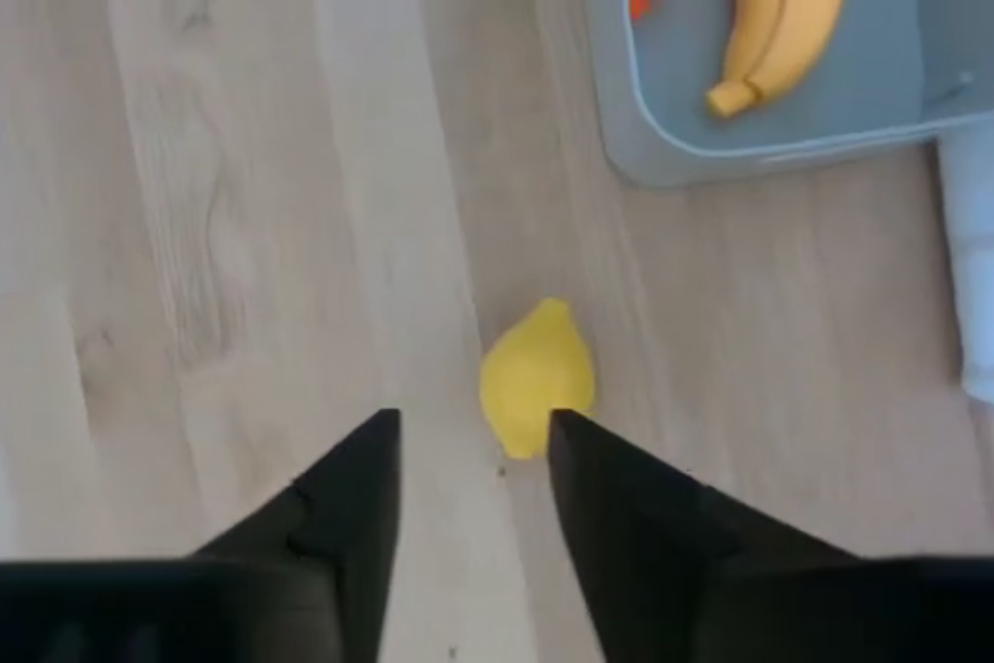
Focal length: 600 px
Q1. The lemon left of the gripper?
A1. No

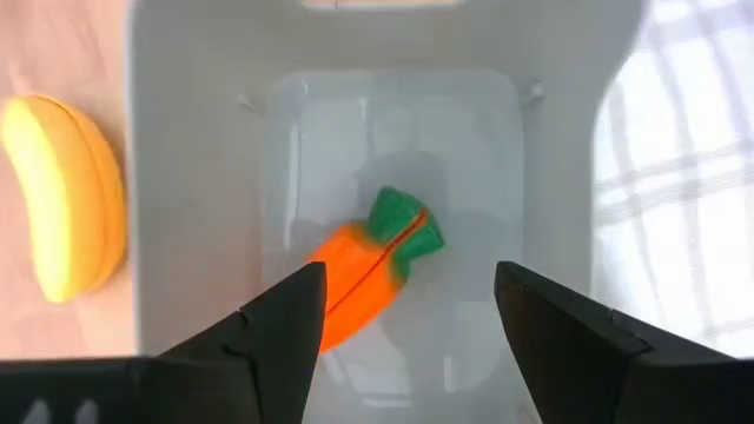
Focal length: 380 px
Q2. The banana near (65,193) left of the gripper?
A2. Yes

